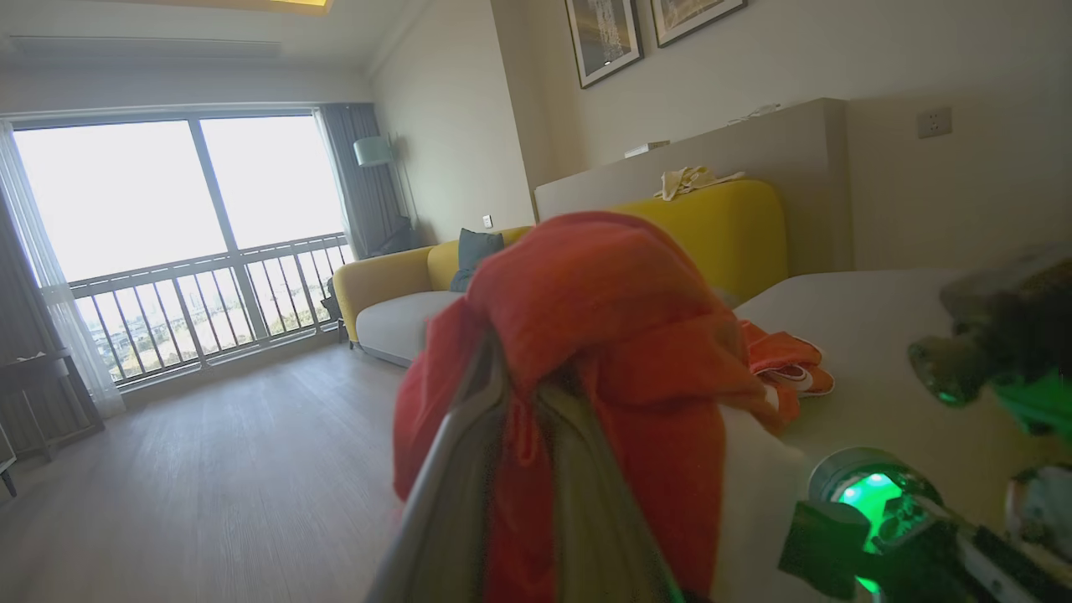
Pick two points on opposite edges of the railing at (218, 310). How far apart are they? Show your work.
Real size ≈ 72.8 cm
Opposite edges: (208, 256), (227, 353)
Size in the image = √((227 − 208)² + (353 − 256)²) = 99 px
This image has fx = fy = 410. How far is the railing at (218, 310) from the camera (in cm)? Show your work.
Distance = focal length × real size / size in the image = 410 × 72.8 / 99 = 301.5 cm
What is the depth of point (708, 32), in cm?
162.6
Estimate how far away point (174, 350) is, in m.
2.805
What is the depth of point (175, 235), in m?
2.795
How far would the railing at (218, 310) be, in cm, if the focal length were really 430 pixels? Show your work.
Distance = focal length × real size / size in the image = 430 × 72.8 / 99 = 316.2 cm
